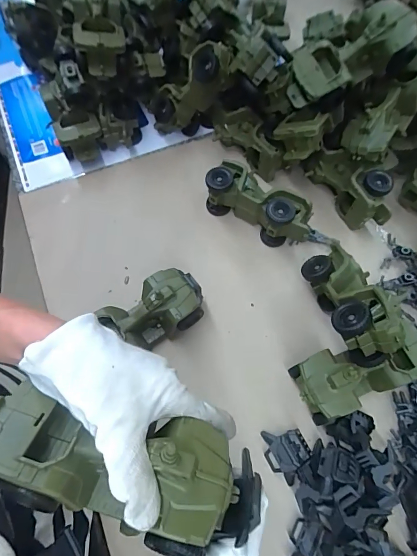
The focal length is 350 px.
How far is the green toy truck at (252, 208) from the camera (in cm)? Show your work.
Edge pixels: (204, 178), (309, 234)
Physical size ≈ 19.9 cm
Size in the image = √((309 − 204)² + (234 − 178)²) = 119 px
Depth = focal length × physical size ÷ size in the image = 350 × 19.9 ÷ 119 = 58.5 cm
